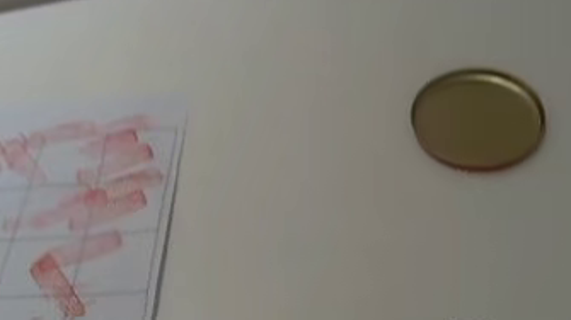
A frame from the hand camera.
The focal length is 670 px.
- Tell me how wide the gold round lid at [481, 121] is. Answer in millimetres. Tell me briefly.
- Measured across, the gold round lid at [481, 121] comes to 64 millimetres.
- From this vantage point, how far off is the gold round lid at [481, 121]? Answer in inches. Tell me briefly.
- The gold round lid at [481, 121] has a depth from the camera of 13.3 inches.
